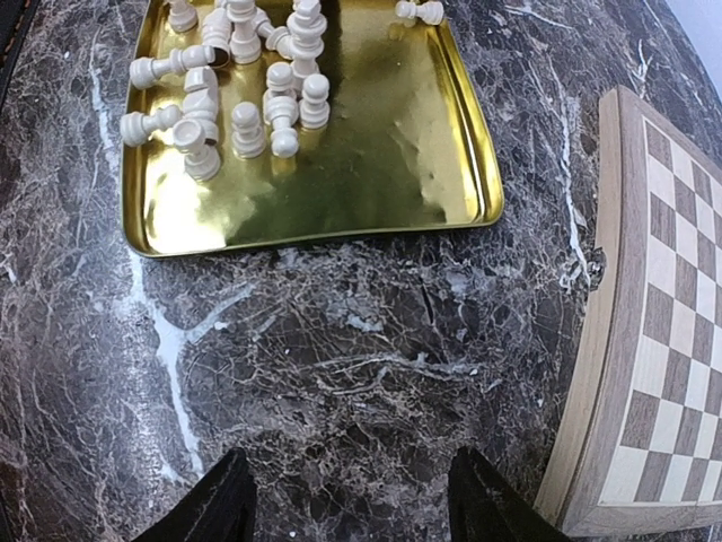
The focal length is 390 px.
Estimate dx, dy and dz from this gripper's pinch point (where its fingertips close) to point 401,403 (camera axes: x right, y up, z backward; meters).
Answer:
(0.022, -0.006, -0.070)

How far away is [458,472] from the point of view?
0.296ft

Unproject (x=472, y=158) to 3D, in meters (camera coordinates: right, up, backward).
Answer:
(0.063, 0.059, -0.189)

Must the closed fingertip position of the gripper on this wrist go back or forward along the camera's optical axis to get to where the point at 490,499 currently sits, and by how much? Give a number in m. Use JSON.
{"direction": "back", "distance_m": 0.027}

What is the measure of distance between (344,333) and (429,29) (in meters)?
0.187

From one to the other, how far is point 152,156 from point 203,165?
3.1 cm

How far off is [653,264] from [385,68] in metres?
0.191

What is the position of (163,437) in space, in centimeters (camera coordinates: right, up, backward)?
(-8.0, -7.0, -14.2)

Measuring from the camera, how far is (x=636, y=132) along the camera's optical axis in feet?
0.648

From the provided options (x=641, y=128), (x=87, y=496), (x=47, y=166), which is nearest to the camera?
(x=87, y=496)

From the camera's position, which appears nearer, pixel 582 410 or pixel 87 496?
pixel 87 496

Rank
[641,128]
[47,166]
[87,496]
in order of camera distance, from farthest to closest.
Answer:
[641,128] → [47,166] → [87,496]

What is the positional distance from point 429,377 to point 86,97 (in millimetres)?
228

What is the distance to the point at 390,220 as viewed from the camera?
176mm

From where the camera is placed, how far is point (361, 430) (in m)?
0.158

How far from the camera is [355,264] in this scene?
0.171 metres

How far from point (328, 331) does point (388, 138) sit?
98 mm

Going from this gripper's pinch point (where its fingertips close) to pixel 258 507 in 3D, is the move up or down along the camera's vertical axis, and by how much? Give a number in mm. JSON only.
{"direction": "down", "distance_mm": 50}

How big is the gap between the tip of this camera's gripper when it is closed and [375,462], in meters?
0.071

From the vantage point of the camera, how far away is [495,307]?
0.180 m

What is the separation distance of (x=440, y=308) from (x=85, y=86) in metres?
0.223

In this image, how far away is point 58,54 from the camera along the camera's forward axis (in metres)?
0.161

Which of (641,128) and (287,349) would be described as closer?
(287,349)

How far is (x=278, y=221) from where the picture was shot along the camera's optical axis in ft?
0.545

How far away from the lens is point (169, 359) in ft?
0.488

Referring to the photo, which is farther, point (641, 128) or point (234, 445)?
point (641, 128)

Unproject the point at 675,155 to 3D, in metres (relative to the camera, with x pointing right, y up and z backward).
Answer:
(0.237, 0.085, -0.204)
